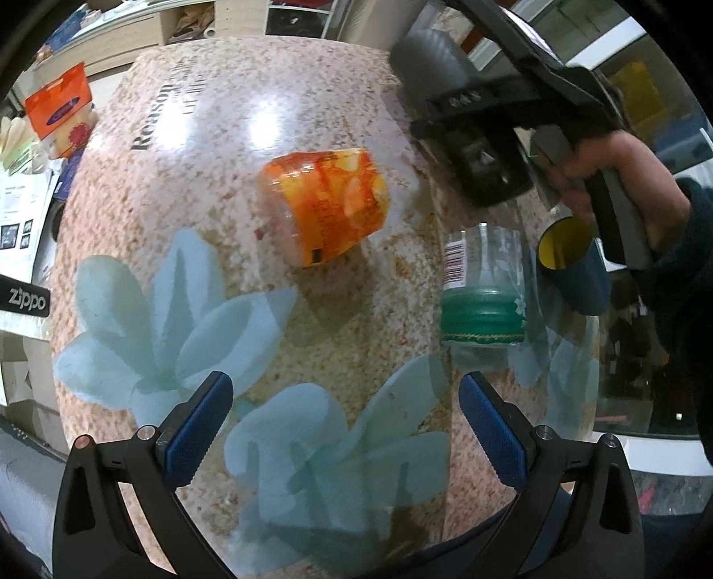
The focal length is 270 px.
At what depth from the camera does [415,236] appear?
20.7 centimetres

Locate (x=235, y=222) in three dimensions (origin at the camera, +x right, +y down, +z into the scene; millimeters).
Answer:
(-78, -50, 169)

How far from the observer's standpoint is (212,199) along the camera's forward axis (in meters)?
0.166

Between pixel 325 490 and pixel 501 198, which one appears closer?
pixel 325 490

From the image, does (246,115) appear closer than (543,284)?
Yes

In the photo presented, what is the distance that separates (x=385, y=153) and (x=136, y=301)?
0.225 m

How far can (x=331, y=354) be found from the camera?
177 millimetres

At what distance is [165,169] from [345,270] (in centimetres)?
16.1

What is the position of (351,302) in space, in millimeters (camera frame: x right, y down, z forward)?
(0, 5, 186)

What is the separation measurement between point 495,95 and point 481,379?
182mm

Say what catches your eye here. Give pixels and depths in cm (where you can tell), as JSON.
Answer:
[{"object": "black cup", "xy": [428, 58]}, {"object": "green band", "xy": [484, 294]}, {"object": "orange patterned cup", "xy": [330, 205], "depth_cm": 12.3}]

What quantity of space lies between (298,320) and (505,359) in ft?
0.620

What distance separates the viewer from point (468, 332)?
0.509 feet

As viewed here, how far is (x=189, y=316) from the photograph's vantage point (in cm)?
15.3

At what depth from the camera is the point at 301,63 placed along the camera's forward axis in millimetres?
202

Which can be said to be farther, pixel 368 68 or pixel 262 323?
pixel 368 68

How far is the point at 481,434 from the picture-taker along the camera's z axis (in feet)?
0.281

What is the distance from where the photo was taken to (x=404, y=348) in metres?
0.192
